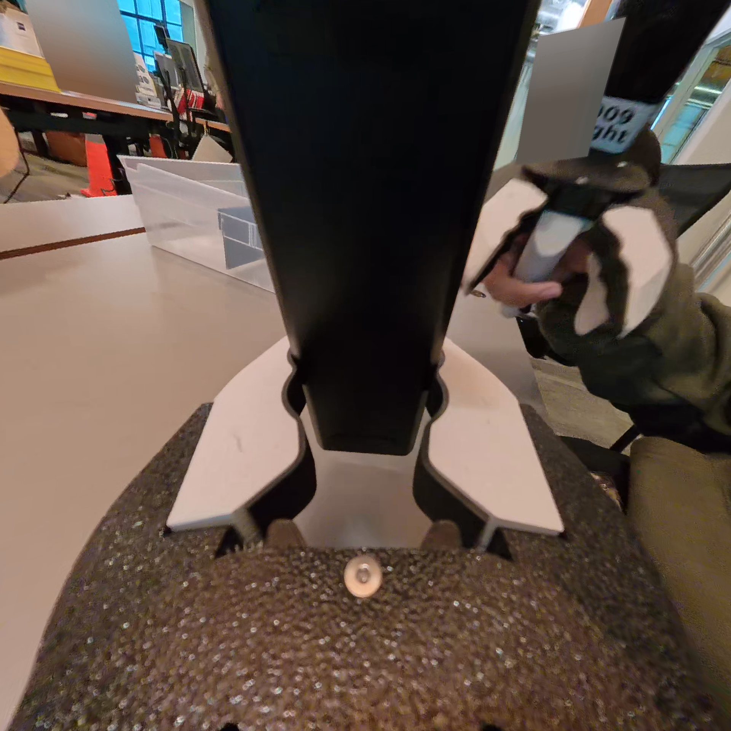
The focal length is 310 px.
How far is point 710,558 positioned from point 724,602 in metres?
0.03

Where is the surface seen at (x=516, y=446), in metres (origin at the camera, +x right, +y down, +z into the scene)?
(0.038, 0.020, 0.077)

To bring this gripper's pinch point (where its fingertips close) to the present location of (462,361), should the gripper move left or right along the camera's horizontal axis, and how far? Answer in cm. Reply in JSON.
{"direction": "right", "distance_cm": 3.5}

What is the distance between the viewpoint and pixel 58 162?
337.4 centimetres

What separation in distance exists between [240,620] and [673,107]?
19.192 feet

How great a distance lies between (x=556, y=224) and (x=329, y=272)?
0.20 meters

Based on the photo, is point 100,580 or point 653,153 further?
point 653,153

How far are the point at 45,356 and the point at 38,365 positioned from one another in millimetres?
11

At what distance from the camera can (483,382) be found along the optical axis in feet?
0.32

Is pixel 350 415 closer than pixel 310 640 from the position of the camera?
No

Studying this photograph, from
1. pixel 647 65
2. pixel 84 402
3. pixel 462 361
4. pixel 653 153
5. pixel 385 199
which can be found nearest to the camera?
pixel 385 199

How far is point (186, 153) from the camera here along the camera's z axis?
12.033ft

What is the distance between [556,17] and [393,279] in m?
6.33

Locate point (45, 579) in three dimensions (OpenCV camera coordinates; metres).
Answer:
(-0.136, 0.091, 0.130)

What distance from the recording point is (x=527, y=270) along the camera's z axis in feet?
0.75

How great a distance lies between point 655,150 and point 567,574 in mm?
756

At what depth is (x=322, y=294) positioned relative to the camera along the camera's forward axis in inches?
3.24

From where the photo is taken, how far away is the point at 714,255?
277.2cm

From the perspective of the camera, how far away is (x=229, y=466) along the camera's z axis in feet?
0.23

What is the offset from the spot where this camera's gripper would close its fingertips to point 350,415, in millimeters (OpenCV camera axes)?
(-6, 31, -22)

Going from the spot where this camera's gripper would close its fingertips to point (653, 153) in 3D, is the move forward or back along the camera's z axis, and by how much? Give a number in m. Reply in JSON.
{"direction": "forward", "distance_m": 0.354}

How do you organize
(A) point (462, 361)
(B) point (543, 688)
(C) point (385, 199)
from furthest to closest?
(A) point (462, 361), (C) point (385, 199), (B) point (543, 688)

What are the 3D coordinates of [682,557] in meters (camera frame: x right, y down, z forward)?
(0.204, 0.124, 0.197)

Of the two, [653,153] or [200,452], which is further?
[653,153]

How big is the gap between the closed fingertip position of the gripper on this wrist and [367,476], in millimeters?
104

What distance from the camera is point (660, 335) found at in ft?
0.90

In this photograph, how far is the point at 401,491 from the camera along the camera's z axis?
0.656 ft
